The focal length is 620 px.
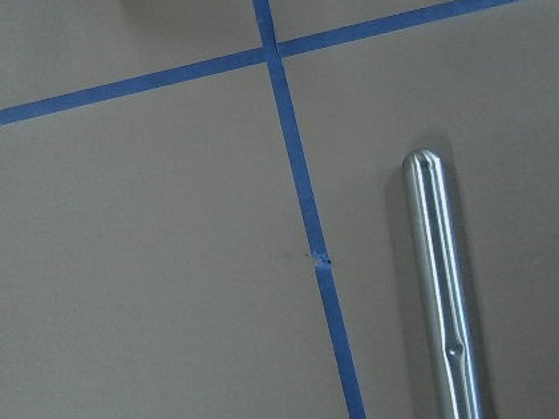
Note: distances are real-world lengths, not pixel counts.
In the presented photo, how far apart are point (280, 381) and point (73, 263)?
0.496 ft

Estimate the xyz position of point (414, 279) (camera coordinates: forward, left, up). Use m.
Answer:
(0.389, -0.084, -0.043)

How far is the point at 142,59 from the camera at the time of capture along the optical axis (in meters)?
0.388

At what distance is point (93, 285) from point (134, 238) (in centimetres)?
4.0

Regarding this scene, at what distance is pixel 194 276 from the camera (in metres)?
0.391

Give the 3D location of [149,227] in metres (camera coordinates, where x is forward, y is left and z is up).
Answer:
(0.391, 0.083, -0.011)

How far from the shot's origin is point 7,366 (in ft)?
1.296

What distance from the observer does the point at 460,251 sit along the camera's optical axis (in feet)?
1.275

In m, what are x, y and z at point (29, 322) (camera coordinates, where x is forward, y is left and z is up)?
(0.394, 0.160, -0.073)

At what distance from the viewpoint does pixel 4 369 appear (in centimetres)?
39.5

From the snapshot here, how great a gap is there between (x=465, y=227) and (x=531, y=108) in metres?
0.084

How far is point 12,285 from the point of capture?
15.50 inches

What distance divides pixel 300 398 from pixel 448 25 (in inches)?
9.85

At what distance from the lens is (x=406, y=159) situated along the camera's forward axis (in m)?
0.378

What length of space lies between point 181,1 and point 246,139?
0.322ft

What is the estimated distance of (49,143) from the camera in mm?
391

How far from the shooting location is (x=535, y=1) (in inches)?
15.11

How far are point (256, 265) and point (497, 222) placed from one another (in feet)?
0.495
